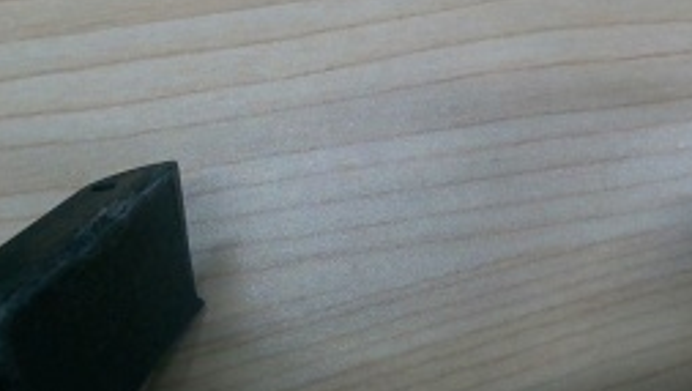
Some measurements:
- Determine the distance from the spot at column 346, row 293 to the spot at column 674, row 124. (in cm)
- 6.7 cm
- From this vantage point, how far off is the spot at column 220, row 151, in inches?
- 4.4 in
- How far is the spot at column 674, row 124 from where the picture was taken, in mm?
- 102 mm
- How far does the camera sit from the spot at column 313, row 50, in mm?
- 117 mm
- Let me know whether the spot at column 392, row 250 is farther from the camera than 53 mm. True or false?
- true
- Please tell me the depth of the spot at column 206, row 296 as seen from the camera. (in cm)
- 10.1 cm
